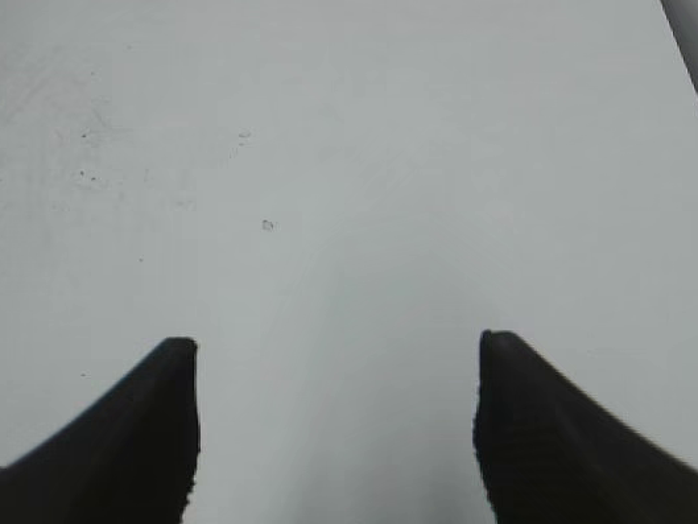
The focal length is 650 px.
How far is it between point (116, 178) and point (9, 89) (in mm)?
126

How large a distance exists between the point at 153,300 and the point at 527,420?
0.309 m

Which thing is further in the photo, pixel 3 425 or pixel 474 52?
pixel 474 52

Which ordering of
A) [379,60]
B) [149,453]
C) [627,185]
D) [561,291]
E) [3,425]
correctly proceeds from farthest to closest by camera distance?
[379,60] > [627,185] > [561,291] > [3,425] > [149,453]

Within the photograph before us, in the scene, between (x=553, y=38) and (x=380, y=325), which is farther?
(x=553, y=38)

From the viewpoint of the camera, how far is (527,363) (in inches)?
4.08

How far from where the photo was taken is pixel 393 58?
50.4 centimetres

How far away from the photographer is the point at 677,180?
0.438 m

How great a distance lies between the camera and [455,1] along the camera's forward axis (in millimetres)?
550

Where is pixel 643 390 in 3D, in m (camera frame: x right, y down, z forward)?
(0.157, 0.068, 0.351)

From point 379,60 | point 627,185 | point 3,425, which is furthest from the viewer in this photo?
point 379,60

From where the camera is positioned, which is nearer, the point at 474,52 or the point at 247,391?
the point at 247,391

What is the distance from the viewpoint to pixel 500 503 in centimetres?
10.8

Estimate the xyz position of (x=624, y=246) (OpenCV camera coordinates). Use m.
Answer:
(0.171, -0.010, 0.405)

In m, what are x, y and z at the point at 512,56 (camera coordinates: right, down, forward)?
(0.129, -0.162, 0.510)

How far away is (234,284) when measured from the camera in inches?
14.95

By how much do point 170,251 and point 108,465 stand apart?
1.066 feet

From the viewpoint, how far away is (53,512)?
0.068 m

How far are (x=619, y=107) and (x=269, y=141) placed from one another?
0.258 metres

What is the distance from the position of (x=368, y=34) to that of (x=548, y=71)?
144 mm

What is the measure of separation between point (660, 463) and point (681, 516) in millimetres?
12

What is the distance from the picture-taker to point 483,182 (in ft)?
1.417

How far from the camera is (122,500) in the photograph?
81 millimetres
